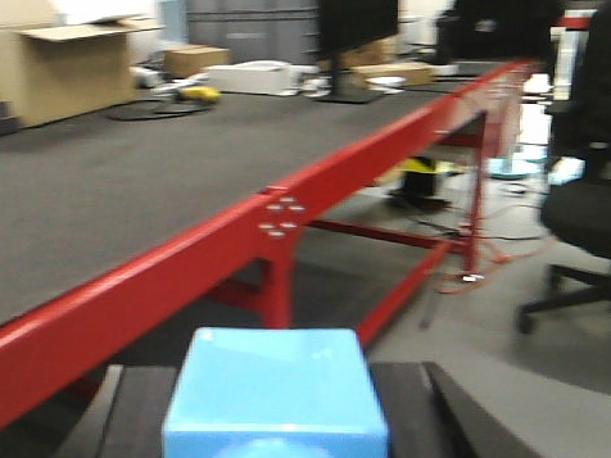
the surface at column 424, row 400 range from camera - 0.107 m
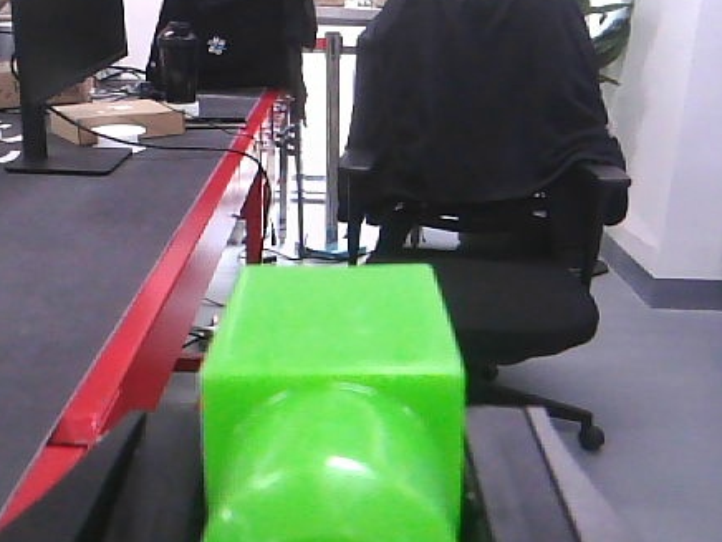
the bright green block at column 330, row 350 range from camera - 0.093 m
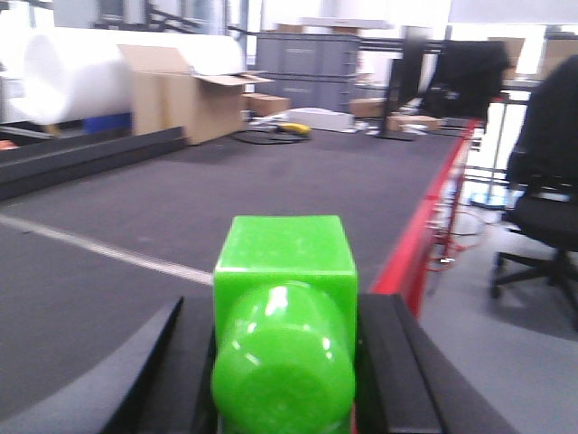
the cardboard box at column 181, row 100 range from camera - 1.661 m
